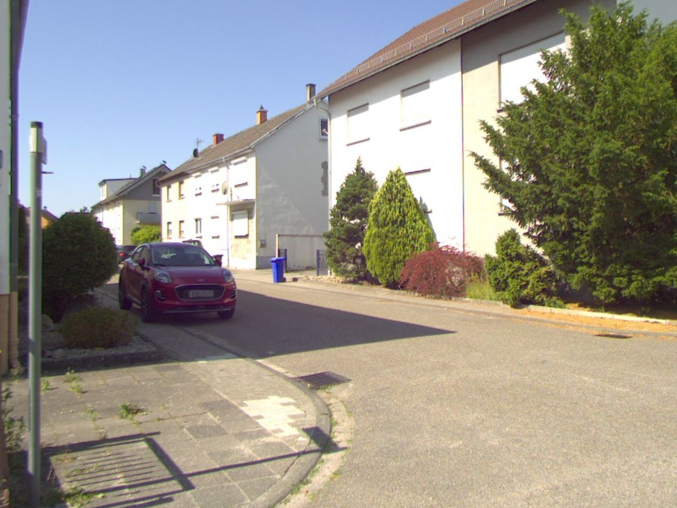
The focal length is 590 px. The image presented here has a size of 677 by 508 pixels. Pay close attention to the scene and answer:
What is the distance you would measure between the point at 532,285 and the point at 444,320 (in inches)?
115

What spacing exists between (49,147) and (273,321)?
303 inches

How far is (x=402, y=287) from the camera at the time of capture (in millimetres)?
17180

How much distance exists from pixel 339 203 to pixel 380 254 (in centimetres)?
281

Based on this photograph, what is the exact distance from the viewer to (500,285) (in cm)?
1375

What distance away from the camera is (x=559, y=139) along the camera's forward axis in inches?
410

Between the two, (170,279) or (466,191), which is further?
(466,191)

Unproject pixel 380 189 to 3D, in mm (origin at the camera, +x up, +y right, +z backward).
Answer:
(1937, 1307, -18164)

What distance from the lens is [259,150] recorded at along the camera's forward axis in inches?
1228

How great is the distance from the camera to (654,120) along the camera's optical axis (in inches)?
422

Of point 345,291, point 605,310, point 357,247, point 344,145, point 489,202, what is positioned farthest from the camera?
point 344,145

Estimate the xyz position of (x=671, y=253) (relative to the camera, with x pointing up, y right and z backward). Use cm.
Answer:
(1, 574, -1003)

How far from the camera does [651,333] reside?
31.2 feet

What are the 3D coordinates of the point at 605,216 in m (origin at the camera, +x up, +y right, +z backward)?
(0.63, 4.62, -10.05)

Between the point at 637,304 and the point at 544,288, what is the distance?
189 centimetres

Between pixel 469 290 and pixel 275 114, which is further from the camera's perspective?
pixel 275 114

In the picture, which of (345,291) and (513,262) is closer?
(513,262)

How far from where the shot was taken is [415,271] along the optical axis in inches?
624

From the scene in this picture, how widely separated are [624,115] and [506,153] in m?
2.87

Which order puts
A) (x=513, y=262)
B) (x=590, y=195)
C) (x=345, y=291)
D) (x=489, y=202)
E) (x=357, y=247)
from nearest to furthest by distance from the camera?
1. (x=590, y=195)
2. (x=513, y=262)
3. (x=489, y=202)
4. (x=345, y=291)
5. (x=357, y=247)

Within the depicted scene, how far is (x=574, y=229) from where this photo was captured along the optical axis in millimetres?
11567

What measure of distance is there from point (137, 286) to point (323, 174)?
21563mm

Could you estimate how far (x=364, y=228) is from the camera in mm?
19695
